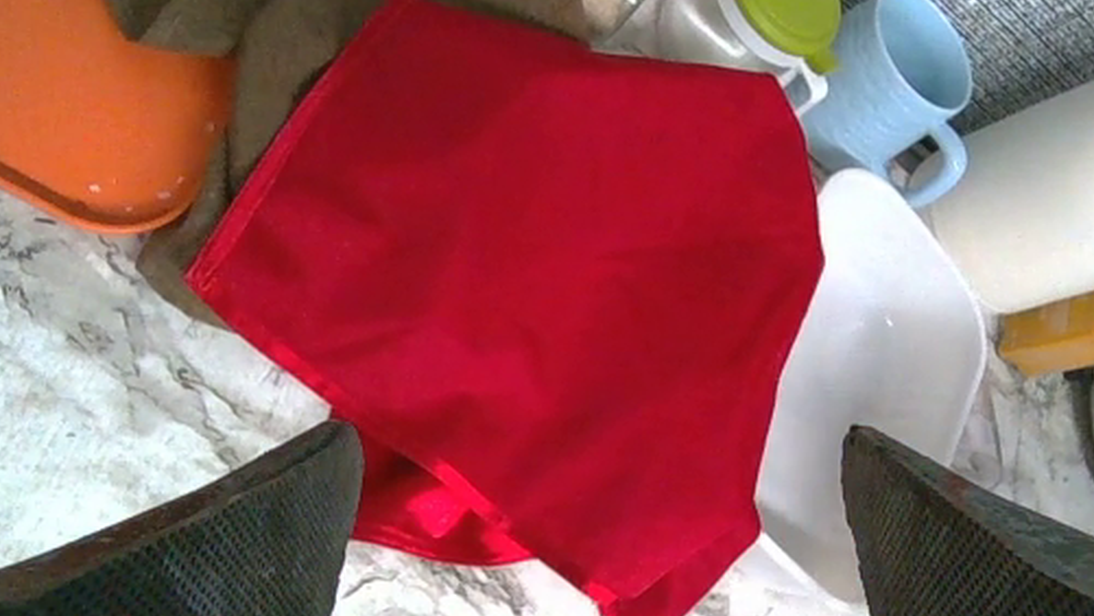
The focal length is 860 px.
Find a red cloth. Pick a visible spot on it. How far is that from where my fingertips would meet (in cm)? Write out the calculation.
Where the fingertips would meet: pixel (570, 440), depth ≈ 15.0 cm
Red cloth: pixel (527, 247), depth ≈ 39.6 cm
Forward = object depth - fingertip depth = 39.6 - 15.0 = 24.6 cm
Right of the fingertips ≈ -3.0 cm
Down from the fingertips ≈ -5.9 cm
Distance = √(forward² + right² + down²) = √(24.6² + (-3.0)² + (-5.9)²) = 25.5 cm
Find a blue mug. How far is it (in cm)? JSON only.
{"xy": [900, 81], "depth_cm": 50.7}
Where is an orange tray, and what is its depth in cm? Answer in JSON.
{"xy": [86, 121], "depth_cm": 34.0}
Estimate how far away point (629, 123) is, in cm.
40.4
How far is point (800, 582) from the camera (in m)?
0.419
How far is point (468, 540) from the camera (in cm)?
39.3
